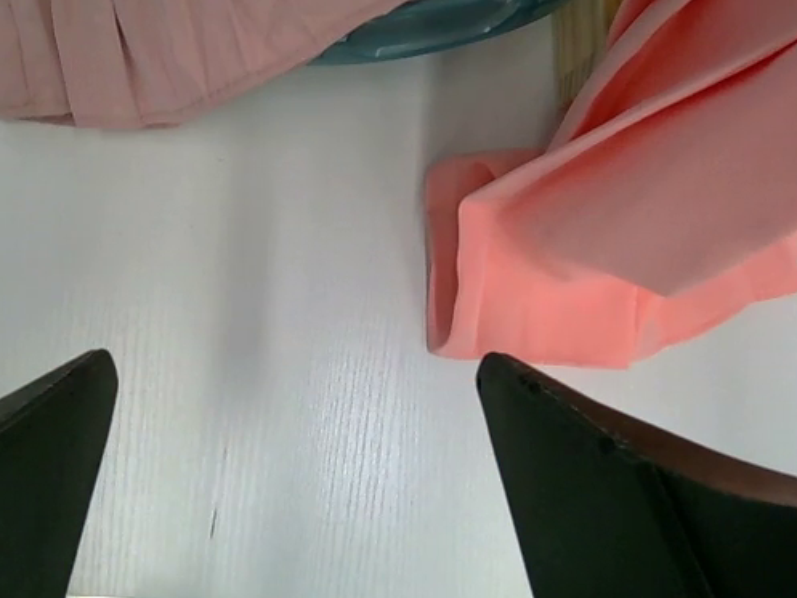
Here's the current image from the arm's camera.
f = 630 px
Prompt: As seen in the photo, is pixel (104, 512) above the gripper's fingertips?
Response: No

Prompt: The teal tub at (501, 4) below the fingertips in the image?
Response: No

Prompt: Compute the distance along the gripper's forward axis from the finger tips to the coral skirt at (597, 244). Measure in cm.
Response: About 11.0 centimetres

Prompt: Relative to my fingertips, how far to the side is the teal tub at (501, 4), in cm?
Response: Right 8.9 centimetres

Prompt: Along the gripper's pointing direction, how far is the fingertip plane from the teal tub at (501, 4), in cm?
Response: About 20.3 centimetres

